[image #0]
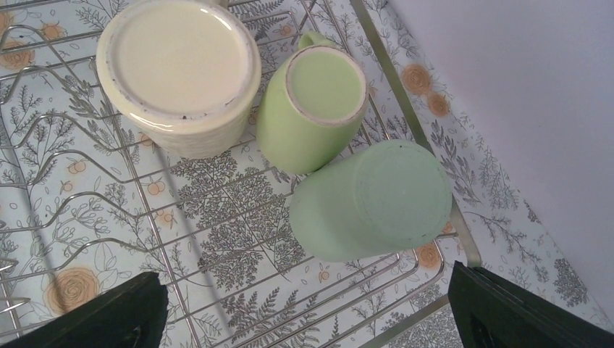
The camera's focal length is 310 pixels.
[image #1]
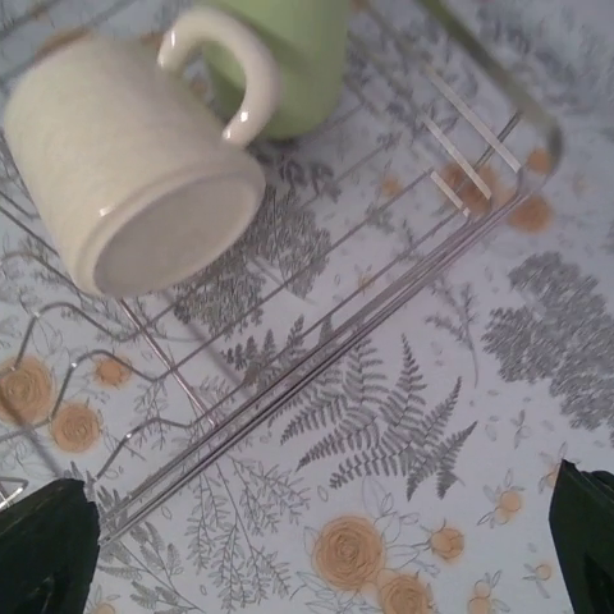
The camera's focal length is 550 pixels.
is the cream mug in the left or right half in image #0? Left
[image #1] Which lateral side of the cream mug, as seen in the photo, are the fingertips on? Right
